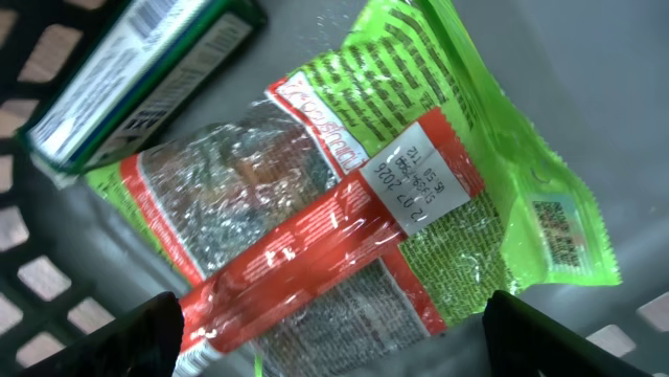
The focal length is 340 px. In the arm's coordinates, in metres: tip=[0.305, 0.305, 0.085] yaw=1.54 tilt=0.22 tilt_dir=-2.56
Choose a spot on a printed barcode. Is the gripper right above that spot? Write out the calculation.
Printed barcode: pixel (154, 15)
Where the gripper would land: (343, 261)
Error right in the image ~ -0.064 m
Error up in the image ~ 0.083 m
Image right, in the arm's axes = (cos(yaw), sin(yaw)) = (cos(1.54), sin(1.54)) = (0.031, 1.000)
Image up, in the arm's axes = (-sin(yaw), cos(yaw)) = (-1.000, 0.031)
Move = error right * image right + error up * image up = -0.064 * (0.031, 1.000) + 0.083 * (-1.000, 0.031) = (-0.085, -0.061) m
New position = tip + move = (0.305, 0.305) + (-0.085, -0.061) = (0.220, 0.244) m
Distance to move = sqrt((-0.085)**2 + (-0.061)**2) = 0.105 m
Lined up (within 0.02 m)? 0.105 >= 0.02, so no
